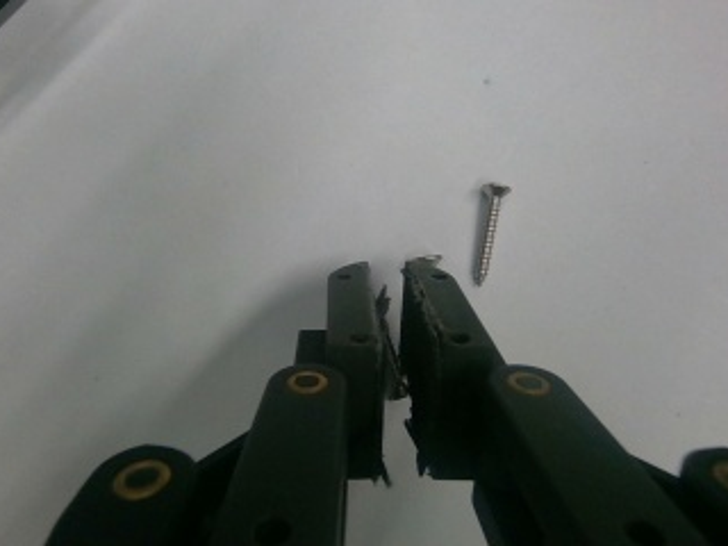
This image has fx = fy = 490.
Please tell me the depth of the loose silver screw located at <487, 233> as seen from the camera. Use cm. Approx. 12.1 cm
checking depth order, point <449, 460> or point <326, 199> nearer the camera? Point <449, 460>
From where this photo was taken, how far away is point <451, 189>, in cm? Approx. 12.2 cm
